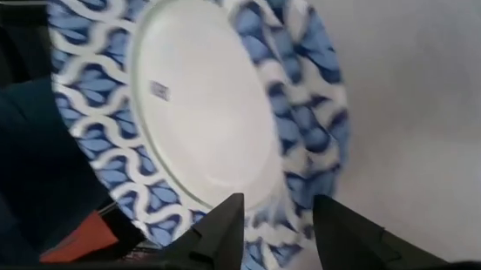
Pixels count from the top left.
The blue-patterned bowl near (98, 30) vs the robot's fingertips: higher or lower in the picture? higher
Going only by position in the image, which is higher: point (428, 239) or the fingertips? the fingertips
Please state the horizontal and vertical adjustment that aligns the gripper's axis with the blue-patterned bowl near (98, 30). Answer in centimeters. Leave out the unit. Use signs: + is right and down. -10.7, -6.9
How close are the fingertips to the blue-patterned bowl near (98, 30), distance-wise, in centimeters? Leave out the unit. 16.0
